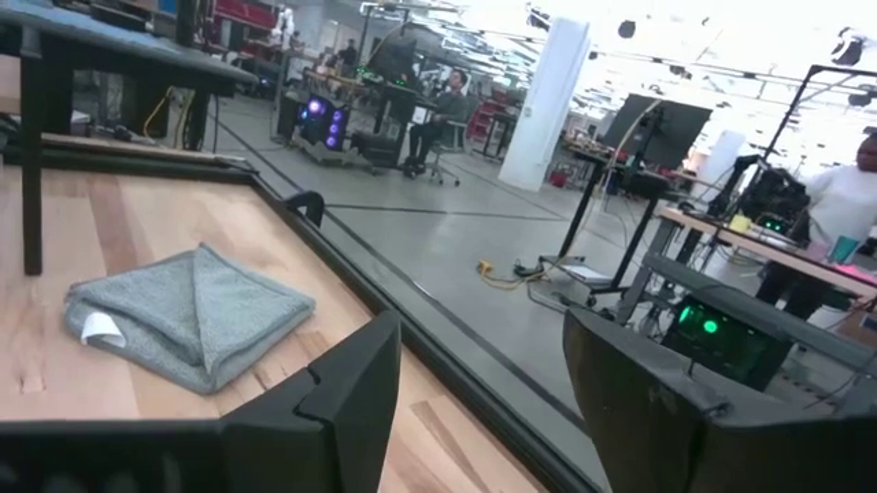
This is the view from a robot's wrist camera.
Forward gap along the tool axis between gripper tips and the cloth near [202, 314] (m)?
0.224 metres.
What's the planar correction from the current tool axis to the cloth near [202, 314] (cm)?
Left: 20.6 centimetres, down: 12.2 centimetres.
